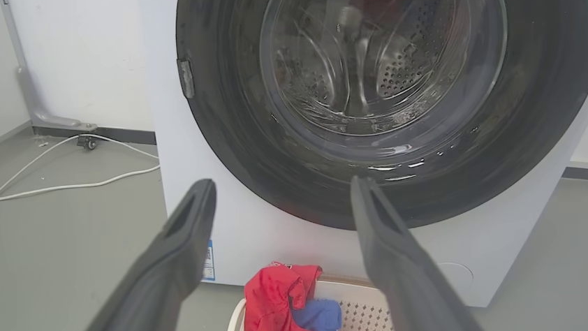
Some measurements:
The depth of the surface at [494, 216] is 53.9 centimetres.
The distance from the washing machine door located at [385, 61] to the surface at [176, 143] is 32.8 centimetres.
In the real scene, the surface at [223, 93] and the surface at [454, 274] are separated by 50.4 centimetres, point to point.
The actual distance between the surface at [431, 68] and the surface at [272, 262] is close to 41.7 centimetres.
